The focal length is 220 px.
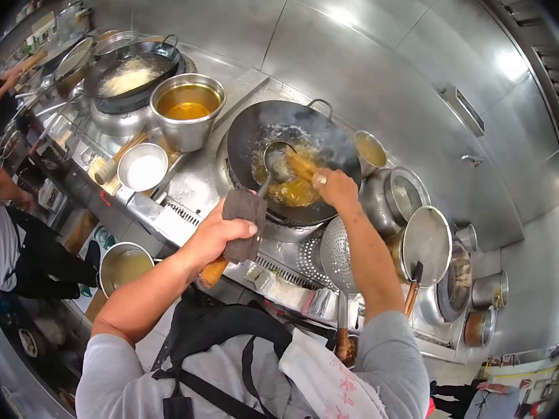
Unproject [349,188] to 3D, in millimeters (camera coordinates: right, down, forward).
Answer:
(158, -48, 467)

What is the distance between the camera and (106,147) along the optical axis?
651mm

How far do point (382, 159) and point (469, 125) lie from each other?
537 millimetres

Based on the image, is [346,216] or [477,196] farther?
[477,196]

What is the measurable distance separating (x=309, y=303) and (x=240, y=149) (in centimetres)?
52.1

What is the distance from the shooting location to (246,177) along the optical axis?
617mm

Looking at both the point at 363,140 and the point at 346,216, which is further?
the point at 363,140

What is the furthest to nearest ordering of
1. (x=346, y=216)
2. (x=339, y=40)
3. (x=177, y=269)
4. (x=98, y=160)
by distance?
(x=339, y=40), (x=98, y=160), (x=346, y=216), (x=177, y=269)

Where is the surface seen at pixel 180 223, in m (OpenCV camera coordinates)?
(-0.312, 0.043, 0.627)

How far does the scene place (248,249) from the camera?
0.306 meters

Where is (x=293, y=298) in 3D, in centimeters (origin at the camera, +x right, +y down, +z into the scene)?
(4.3, 27.6, 63.0)

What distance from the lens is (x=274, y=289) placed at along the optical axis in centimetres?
62.5

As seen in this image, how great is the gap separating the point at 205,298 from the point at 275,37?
1.566 metres

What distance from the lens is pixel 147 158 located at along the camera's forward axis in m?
0.585

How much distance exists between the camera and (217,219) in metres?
0.306

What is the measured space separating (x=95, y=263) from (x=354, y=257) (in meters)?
1.633

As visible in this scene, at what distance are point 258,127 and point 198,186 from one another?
29.7 cm

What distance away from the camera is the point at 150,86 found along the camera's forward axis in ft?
2.099

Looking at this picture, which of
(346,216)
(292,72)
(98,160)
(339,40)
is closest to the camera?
(346,216)

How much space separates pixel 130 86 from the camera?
58.5 centimetres

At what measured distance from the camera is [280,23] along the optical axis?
71.6 cm

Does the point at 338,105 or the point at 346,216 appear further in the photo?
the point at 338,105

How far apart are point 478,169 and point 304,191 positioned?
3.727 feet
